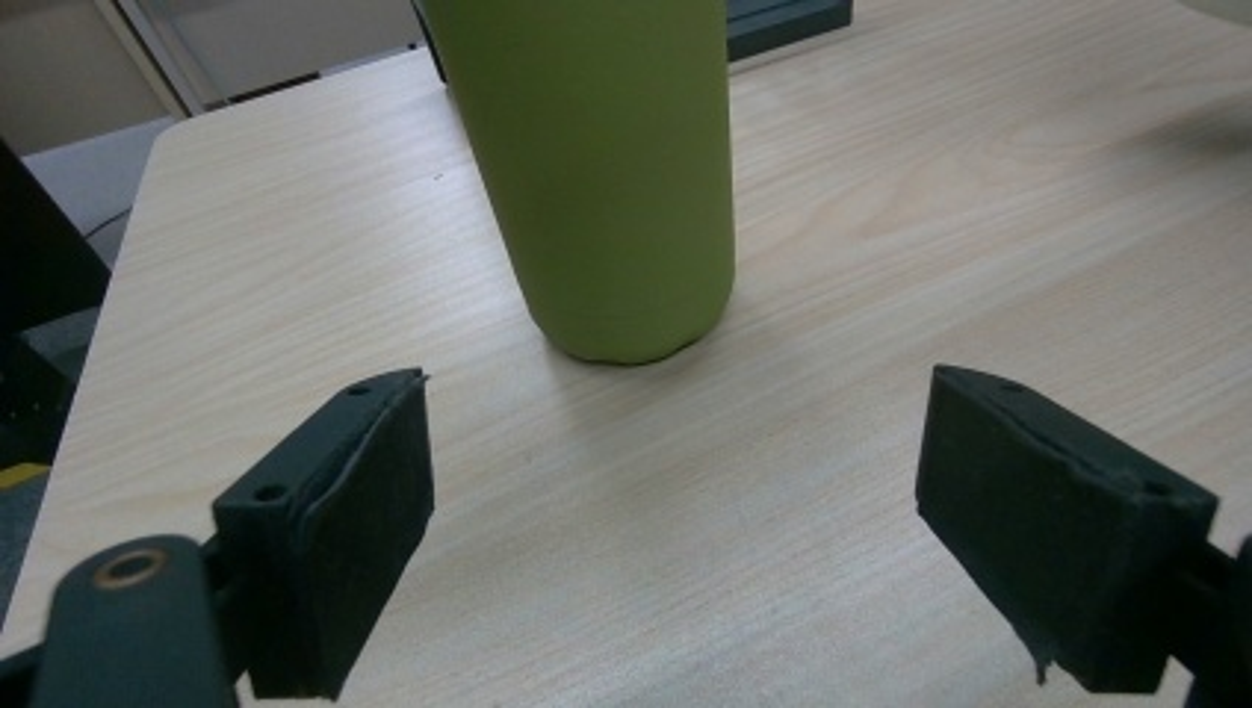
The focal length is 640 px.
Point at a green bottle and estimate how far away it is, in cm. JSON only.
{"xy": [586, 78], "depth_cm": 14.1}
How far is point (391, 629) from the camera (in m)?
0.153
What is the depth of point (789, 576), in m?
0.148
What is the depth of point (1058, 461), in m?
0.070
